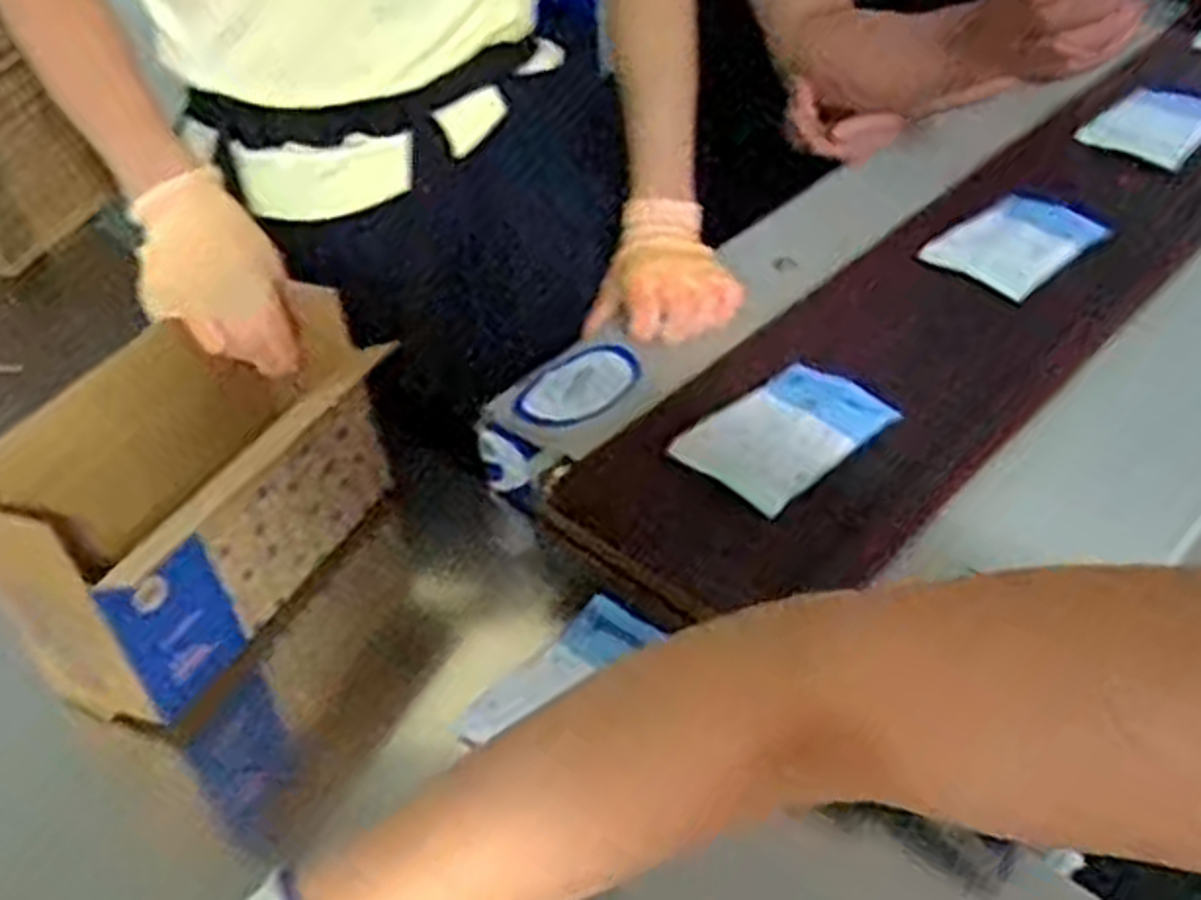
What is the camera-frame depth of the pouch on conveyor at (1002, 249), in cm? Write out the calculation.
Edges: (916, 258), (1110, 231)
Real size parallel to the image plane ≈ 15.8 cm
Size in pixels = √((1110 − 916)² + (258 − 231)²) = 196 px
Focal length ≈ 1170 px
Depth = focal length × real size / size in pixels = 1170 × 15.8 / 196 = 94.3 cm
